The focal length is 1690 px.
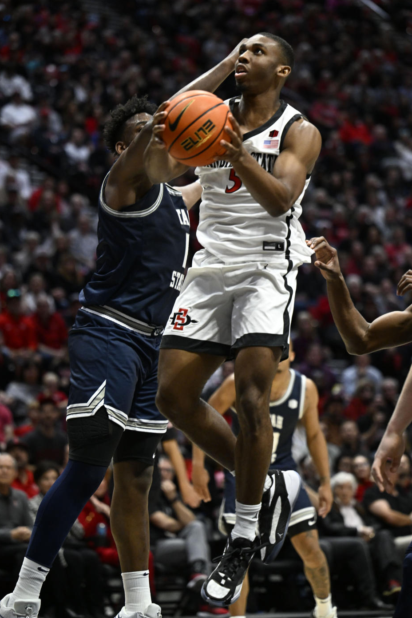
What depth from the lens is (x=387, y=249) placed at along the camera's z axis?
31770mm

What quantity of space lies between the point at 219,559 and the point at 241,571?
0.23 m

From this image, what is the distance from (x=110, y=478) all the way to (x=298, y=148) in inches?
317

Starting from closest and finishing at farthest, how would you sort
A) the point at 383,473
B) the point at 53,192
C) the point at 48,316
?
the point at 383,473 < the point at 48,316 < the point at 53,192

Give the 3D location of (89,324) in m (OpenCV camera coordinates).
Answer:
(-0.60, 0.08, 8.78)

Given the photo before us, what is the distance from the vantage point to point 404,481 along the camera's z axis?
1964 centimetres

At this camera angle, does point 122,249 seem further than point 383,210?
No

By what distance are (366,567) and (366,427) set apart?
614 cm

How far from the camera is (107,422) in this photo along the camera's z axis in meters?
8.22

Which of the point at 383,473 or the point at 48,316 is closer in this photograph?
the point at 383,473

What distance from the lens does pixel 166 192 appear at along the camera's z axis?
361 inches

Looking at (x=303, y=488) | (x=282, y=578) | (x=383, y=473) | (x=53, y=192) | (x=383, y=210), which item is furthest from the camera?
(x=383, y=210)

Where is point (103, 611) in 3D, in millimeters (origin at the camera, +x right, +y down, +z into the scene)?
(-899, 2655, 14855)

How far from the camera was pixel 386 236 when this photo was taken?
33.0 meters

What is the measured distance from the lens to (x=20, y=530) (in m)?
14.5

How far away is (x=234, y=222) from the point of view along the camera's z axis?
26.5ft

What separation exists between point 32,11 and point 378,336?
2415 centimetres

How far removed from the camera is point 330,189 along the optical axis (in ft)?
111

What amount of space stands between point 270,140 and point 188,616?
27.8 ft

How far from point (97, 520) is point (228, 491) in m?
3.56

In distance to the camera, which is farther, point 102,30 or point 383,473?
point 102,30

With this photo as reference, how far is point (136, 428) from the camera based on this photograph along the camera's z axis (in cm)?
876

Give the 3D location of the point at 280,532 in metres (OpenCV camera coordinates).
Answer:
(0.36, 1.09, 8.24)
